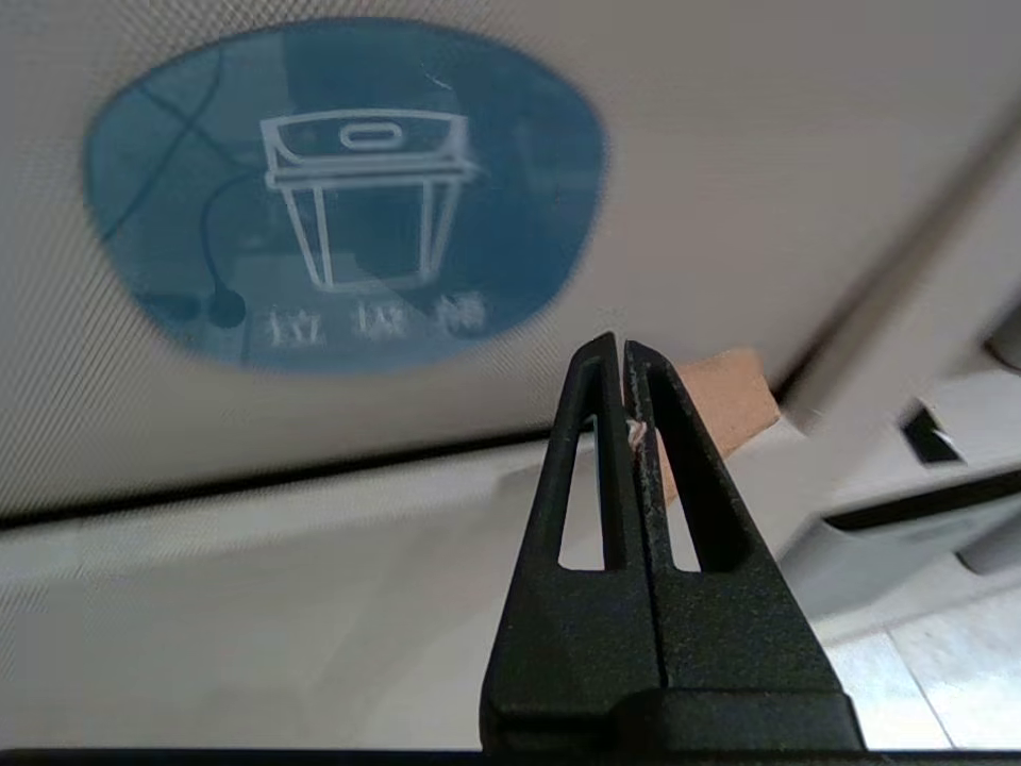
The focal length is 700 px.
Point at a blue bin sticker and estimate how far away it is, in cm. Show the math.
Position in the image: (344, 166)
Edges: (86, 196), (598, 196)
Size in pixels = 598 − 86 = 512 px
Actual size ≈ 10.0 cm
Distance from the camera = focal length × actual size / size in pixels = 700 × 10.0 / 512 = 13.7 cm
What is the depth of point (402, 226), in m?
0.149
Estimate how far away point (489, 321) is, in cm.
18.6
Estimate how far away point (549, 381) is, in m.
0.219
